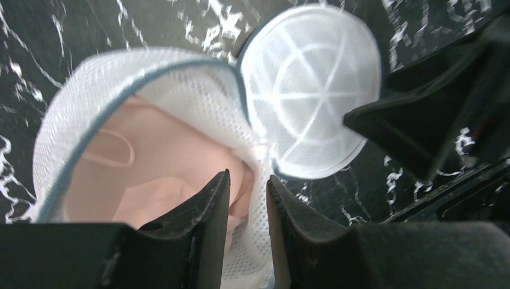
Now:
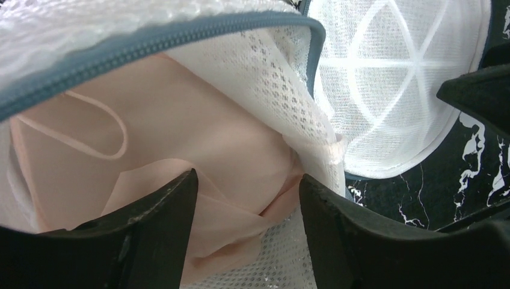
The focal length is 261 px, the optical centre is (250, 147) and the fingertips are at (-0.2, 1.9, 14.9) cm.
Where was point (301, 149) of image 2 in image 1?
[243, 156]
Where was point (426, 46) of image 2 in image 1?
[329, 83]
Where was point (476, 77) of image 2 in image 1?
[361, 110]
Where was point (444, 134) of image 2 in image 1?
[362, 144]
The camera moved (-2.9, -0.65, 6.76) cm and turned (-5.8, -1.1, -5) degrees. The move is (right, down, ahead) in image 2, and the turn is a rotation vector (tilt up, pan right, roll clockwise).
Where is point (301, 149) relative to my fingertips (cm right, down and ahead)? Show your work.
Match in image 1: (243, 156)
Lens distortion: small
Without the rotation = (243, 156) rotated by (5.8, 1.1, 5) degrees = (248, 129)
Shift in x = 248 - 301 = -53 px
Pixels from centre = 248 - 250 = -2 px
Depth = (focal length × move right - pixels from centre × move ahead) / shift = (261 × (-2.9) - (-2) × 6.76) / (-53) = (-756.9 - (-13.52)) / (-53) = -743.38 / (-53) = 14.0 cm
Right of the camera = (x - centre x) × depth / focal length = (301 - 250) × 14.0 / 261 = 2.7 cm
Down from the camera = (y - centre y) × depth / focal length = (149 - 147) × 14.0 / 261 = 0.1 cm
Offset = (right, down, depth) - fingertips = (2.7, 0.1, 14.0) - (-0.2, 1.9, 14.9) = (2.9, -1.8, -0.9) cm
Between the fingers? maybe
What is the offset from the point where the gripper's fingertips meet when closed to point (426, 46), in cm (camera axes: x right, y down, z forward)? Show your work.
Match in image 1: (329, 83)
Lens distortion: small
Without the rotation = (329, 83) rotated by (5.8, 1.1, 5) degrees = (344, 61)
Shift in x = 344 - 426 = -82 px
Pixels from centre = 344 - 250 = 94 px
Depth = (focal length × move right - pixels from centre × move ahead) / shift = (261 × (-2.9) - 94 × 6.76) / (-82) = (-756.9 - 635.44) / (-82) = -1392.34 / (-82) = 17.0 cm
Right of the camera ≈ 11.7 cm
Down from the camera ≈ -6.6 cm
Offset = (right, down, depth) - fingertips = (11.7, -6.6, 17.0) - (-0.2, 1.9, 14.9) = (11.9, -8.5, 2.1) cm
Between the fingers? no
